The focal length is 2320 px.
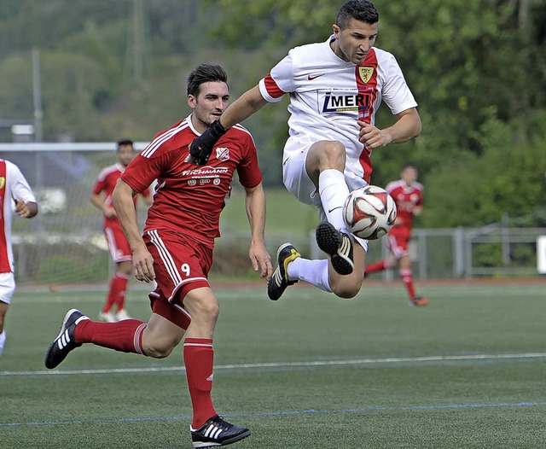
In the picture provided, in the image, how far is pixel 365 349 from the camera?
75.5ft

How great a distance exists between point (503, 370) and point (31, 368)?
4232 millimetres

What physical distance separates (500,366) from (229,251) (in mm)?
38667

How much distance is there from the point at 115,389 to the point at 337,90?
147 inches

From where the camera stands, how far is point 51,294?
43437 mm

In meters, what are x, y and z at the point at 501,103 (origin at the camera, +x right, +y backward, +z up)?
(6.99, -71.00, 3.70)

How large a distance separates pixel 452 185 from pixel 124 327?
45.4 metres

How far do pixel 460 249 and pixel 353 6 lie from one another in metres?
40.2

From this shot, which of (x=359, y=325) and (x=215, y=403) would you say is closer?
(x=215, y=403)

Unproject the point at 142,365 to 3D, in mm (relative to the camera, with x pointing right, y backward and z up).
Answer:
(-1170, -20703, -1261)

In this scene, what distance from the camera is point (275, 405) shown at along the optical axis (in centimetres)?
1558

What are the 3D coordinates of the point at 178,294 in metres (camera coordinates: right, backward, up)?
(-0.54, -13.38, -0.41)

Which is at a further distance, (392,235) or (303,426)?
(392,235)

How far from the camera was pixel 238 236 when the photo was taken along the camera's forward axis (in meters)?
57.8

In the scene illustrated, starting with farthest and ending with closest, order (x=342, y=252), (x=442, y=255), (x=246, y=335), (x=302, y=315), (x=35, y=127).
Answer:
(x=35, y=127) > (x=442, y=255) > (x=302, y=315) > (x=246, y=335) > (x=342, y=252)

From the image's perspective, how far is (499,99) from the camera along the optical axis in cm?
7075

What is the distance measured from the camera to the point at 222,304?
38.2 meters

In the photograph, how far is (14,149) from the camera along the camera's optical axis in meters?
42.0

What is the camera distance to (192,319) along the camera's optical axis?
13148mm

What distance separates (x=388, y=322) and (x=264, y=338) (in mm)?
4211

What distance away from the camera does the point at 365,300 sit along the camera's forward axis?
3984cm

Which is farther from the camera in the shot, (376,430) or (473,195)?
(473,195)

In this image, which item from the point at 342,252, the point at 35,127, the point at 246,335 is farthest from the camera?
the point at 35,127
